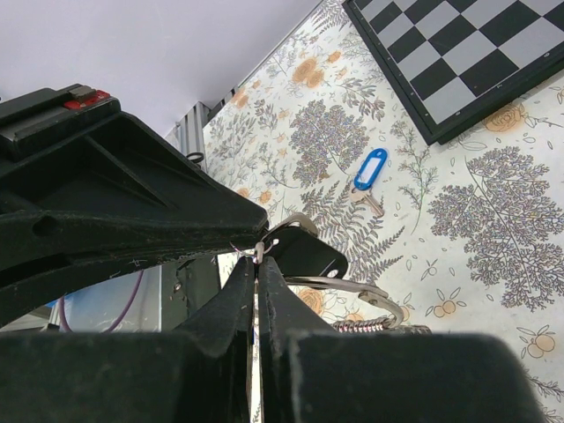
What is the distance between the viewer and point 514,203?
0.953 ft

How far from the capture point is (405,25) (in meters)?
0.429

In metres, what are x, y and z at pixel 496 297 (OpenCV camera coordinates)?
(0.148, 0.059, 0.270)

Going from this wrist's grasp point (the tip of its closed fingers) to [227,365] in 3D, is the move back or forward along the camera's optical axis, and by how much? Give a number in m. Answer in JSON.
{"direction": "back", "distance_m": 0.104}

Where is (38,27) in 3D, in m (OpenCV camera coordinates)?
(-0.432, -0.326, 0.647)

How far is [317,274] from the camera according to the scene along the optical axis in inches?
7.07

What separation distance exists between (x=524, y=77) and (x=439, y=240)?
5.58 inches

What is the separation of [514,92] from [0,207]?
35.1 cm

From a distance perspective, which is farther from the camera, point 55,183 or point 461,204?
point 461,204

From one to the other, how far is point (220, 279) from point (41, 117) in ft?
1.230

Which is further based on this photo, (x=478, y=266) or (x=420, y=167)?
(x=420, y=167)

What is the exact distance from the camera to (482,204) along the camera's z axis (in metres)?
0.306

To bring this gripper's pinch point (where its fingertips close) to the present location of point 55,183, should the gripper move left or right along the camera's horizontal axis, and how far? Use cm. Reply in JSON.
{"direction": "left", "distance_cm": 7.6}

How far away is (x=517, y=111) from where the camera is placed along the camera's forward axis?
0.320 metres

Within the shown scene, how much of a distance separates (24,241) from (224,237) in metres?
0.068

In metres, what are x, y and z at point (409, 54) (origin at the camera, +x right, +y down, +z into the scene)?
(0.132, -0.164, 0.405)

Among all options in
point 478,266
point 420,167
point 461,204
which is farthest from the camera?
point 420,167

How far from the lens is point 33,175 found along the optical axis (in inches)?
5.10

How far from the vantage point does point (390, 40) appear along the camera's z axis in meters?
0.436

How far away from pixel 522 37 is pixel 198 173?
1.017 feet

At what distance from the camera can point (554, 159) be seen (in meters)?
0.286

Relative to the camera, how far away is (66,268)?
13.3 cm

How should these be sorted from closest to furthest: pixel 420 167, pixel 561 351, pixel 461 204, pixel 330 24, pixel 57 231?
pixel 57 231, pixel 561 351, pixel 461 204, pixel 420 167, pixel 330 24

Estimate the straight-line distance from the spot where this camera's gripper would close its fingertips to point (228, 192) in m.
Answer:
0.034

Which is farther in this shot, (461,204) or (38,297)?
(461,204)

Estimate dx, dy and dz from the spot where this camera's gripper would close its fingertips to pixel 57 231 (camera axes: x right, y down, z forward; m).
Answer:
(-0.065, -0.013, -0.026)

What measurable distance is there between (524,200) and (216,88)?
66.0 centimetres
